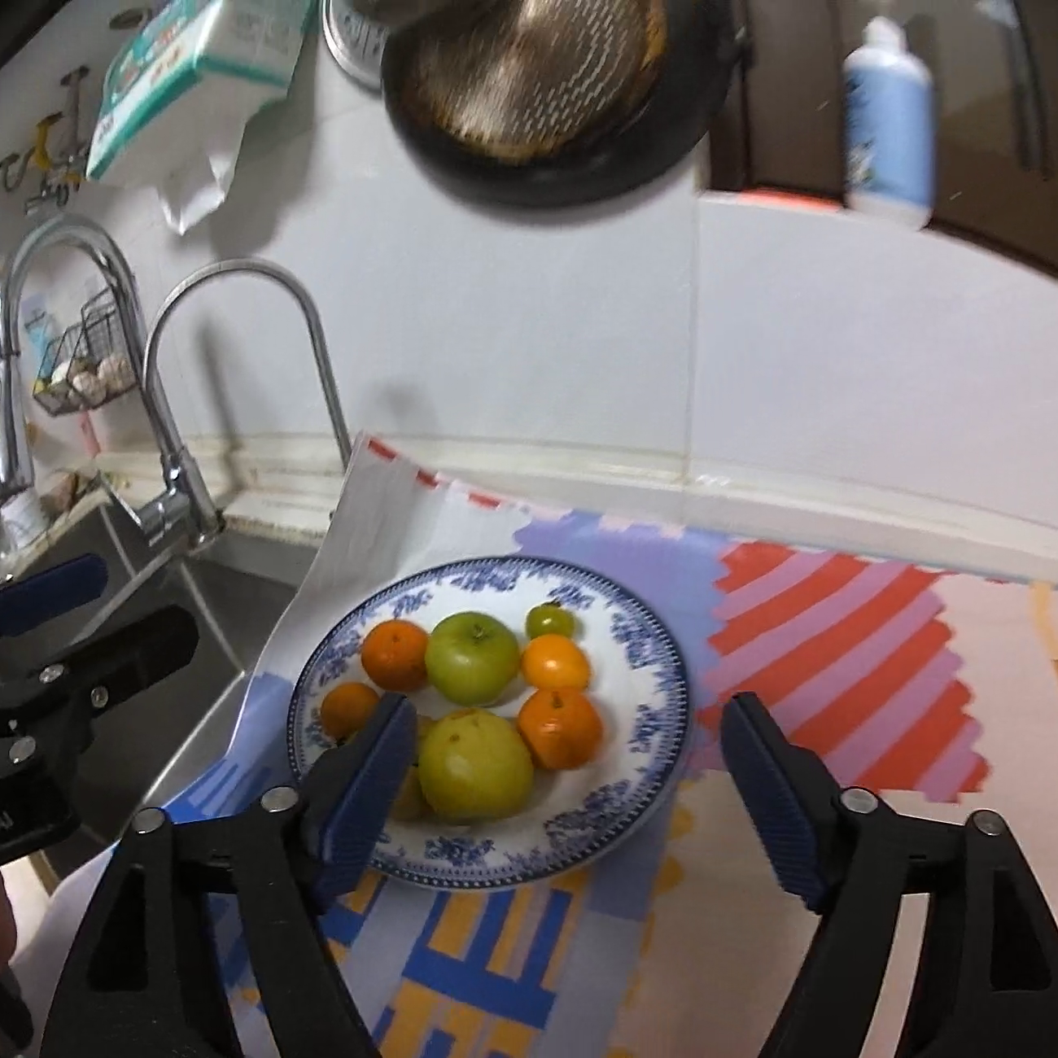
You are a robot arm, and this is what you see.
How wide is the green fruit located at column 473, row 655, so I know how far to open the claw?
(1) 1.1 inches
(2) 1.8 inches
(2) 1.8 inches
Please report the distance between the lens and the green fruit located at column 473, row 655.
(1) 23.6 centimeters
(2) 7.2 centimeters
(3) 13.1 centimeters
(1) 23.6 centimeters
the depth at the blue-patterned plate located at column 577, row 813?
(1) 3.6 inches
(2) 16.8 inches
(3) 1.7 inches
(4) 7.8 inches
(4) 7.8 inches
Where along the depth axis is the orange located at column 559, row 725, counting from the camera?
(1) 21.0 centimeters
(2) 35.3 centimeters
(1) 21.0 centimeters
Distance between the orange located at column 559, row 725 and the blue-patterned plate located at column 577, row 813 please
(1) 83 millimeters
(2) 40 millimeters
(2) 40 millimeters
